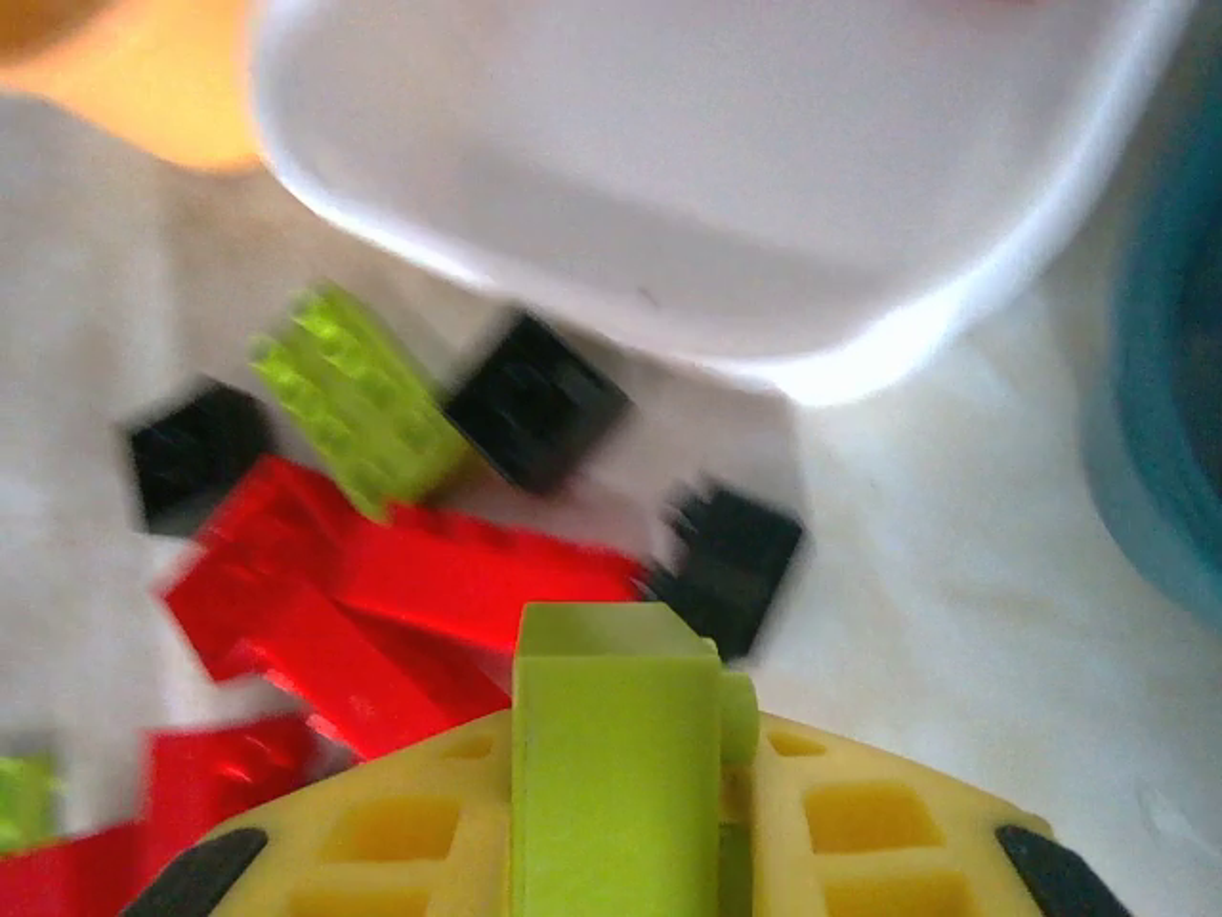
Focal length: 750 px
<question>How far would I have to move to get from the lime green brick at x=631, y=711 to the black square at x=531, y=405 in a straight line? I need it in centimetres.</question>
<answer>Around 11.2 cm</answer>
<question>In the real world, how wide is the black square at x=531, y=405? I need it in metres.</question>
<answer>Around 0.032 m</answer>
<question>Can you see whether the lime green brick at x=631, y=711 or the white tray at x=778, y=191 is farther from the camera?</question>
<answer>The white tray</answer>
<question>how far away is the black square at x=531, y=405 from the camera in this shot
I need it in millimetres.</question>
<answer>Around 168 mm</answer>
